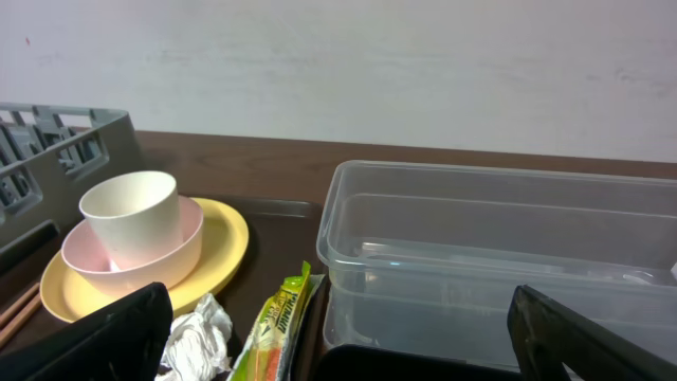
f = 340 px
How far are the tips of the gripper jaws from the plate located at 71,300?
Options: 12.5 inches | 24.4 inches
12.5 inches
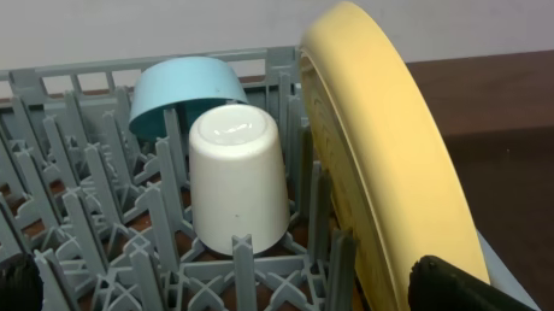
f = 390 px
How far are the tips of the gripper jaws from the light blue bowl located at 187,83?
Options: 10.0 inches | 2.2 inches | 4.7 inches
10.0 inches
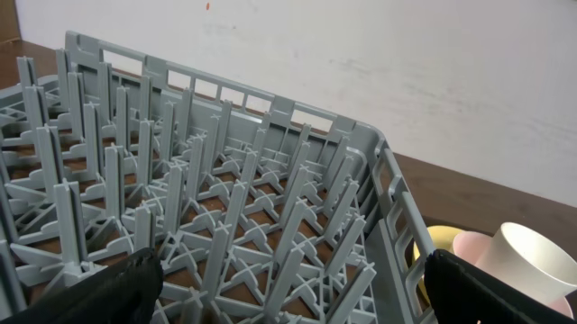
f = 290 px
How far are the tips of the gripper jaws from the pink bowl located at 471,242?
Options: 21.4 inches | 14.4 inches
14.4 inches
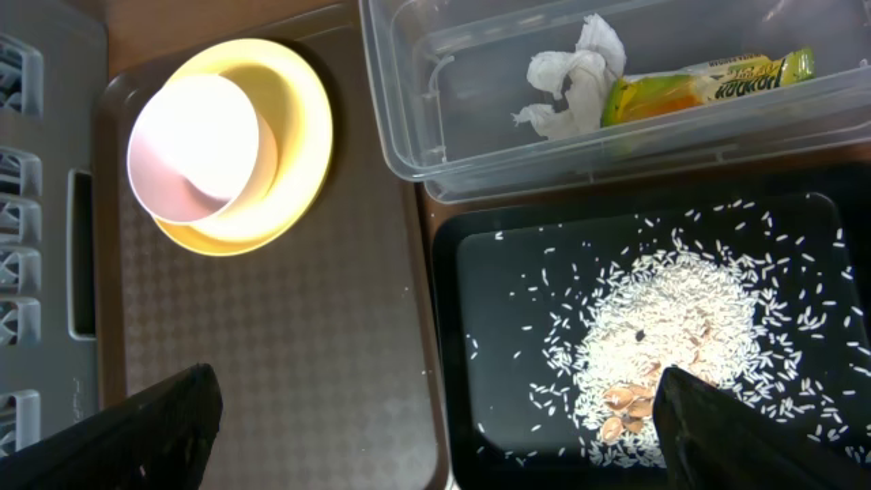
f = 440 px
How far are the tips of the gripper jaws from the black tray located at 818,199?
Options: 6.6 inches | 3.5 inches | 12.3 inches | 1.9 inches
12.3 inches
